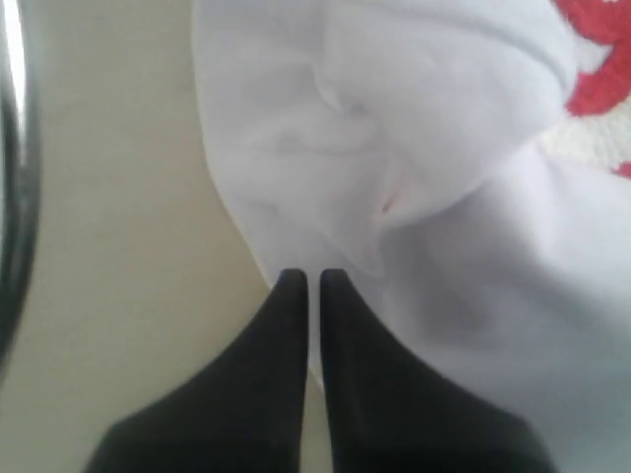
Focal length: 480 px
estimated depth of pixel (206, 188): 0.13 meters
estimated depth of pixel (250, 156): 0.13 meters
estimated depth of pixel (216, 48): 0.12 meters
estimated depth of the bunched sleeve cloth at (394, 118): 0.12 meters
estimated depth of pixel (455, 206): 0.13 meters
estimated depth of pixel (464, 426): 0.06 meters
